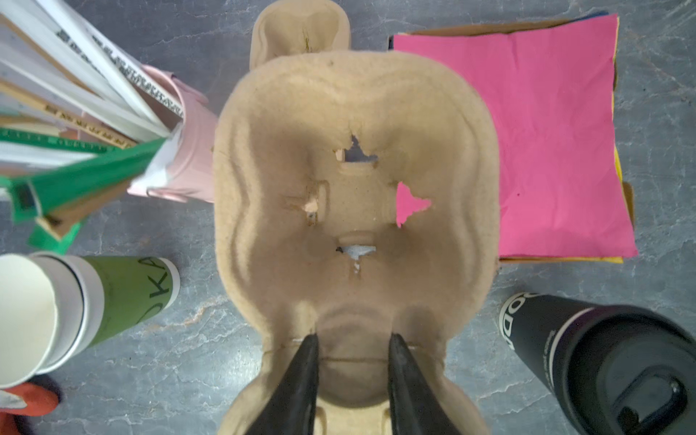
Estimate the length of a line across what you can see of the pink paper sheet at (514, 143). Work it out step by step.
True size ≈ 19.6 cm
Opposite edges: (505, 35), (524, 255)
Size in the image = sqrt((524 - 505)^2 + (255 - 35)^2) = 221 px
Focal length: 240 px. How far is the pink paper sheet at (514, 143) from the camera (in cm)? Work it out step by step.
Distance from the camera = focal length * true size / size in the image = 240 * 19.6 / 221 = 21.3 cm
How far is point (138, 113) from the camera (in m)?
0.208
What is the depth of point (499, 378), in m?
0.261
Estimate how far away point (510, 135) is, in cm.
23.1
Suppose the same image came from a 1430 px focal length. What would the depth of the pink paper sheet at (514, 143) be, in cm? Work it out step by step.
Distance from the camera = focal length * true size / size in the image = 1430 * 19.6 / 221 = 126.8 cm
